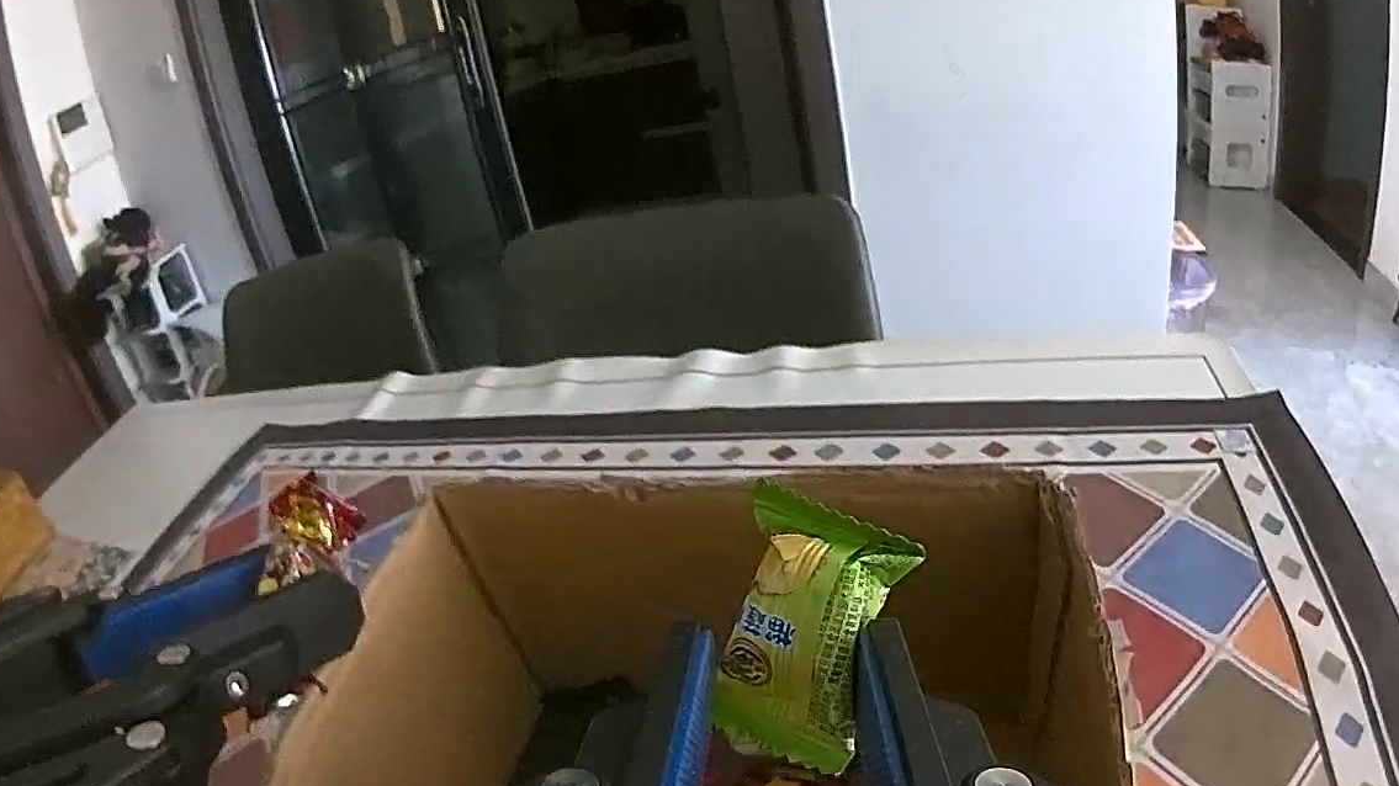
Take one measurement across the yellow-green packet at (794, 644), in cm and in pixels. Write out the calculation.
Physical size ≈ 4.1 cm
Endpoints: (757, 747), (841, 515)
Size in the image = sqrt((841 - 757)^2 + (747 - 515)^2) = 247 px
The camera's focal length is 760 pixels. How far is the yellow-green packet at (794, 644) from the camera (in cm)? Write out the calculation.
Depth = focal length * physical size / size in the image = 760 * 4.1 / 247 = 12.6 cm
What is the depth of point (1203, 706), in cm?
30.2
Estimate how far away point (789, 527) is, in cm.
12.4
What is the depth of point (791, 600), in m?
0.118
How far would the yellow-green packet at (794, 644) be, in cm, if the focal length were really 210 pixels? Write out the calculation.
Depth = focal length * physical size / size in the image = 210 * 4.1 / 247 = 3.5 cm
